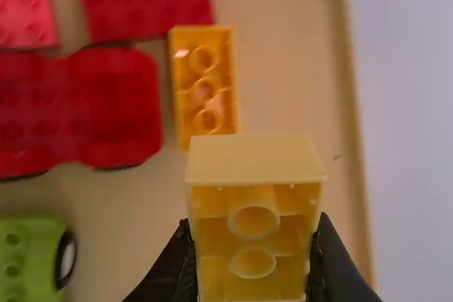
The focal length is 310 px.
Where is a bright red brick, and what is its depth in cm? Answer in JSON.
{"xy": [8, 16], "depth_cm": 14.9}
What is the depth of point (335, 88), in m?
0.202
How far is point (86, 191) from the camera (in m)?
0.179
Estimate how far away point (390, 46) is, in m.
0.209
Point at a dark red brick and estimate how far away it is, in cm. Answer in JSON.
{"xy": [148, 1], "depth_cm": 15.7}
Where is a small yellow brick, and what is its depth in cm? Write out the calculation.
Position in the image: (204, 88)
Edges: (172, 89), (235, 84)
Size in pixels = sqrt((235 - 172)^2 + (89 - 84)^2) = 63 px
Physical size ≈ 3.2 cm
Distance from the camera = focal length * physical size / size in pixels = 310 * 3.2 / 63 = 15.7 cm
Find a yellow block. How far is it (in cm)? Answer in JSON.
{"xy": [254, 248], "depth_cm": 7.2}
